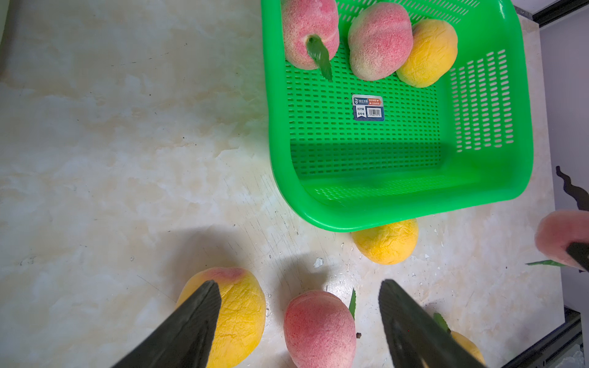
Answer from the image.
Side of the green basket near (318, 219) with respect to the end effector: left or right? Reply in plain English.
Hmm, right.
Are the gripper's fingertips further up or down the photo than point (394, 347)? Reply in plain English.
The gripper's fingertips are further up in the photo.
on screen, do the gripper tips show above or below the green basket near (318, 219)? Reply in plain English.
The gripper tips appear below the green basket near (318, 219) in the 2D image.
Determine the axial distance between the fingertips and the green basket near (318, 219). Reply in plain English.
Close to 0.064 meters.
